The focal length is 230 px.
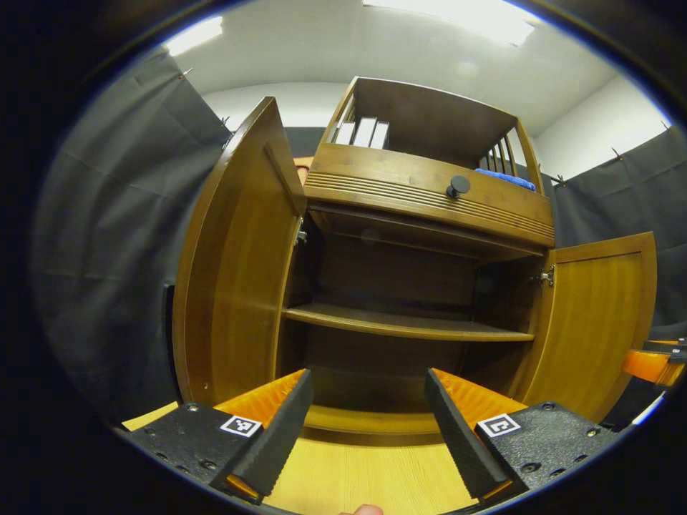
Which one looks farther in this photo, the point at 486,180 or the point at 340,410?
the point at 340,410

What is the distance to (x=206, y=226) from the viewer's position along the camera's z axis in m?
0.124

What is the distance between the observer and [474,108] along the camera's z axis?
1.648 ft

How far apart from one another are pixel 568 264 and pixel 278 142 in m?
0.522

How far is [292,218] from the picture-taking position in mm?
347

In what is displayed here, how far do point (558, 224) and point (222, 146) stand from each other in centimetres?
179.4

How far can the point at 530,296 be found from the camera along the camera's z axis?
15.21 inches

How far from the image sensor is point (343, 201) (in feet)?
1.236

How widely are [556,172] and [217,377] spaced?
2011mm

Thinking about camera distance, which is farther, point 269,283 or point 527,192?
point 527,192

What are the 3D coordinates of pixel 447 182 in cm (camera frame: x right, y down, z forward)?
(19.4, -16.6, 38.2)

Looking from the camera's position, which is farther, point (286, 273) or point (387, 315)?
point (387, 315)

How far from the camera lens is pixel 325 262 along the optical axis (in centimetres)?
72.3

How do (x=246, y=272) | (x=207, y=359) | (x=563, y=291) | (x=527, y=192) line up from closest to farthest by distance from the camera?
(x=207, y=359) → (x=246, y=272) → (x=563, y=291) → (x=527, y=192)

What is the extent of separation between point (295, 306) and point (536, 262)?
0.552 metres

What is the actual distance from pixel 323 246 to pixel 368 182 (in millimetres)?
353

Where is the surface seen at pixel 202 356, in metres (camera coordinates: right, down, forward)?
(-0.103, 0.078, 0.126)

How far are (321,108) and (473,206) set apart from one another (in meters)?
1.308

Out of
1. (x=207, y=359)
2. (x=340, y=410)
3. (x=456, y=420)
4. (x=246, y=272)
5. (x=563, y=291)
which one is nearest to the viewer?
(x=456, y=420)

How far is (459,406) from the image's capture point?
79 millimetres

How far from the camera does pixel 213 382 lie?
0.137 m

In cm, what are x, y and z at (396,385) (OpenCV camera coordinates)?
(16.9, 50.9, 66.5)

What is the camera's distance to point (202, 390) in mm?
117
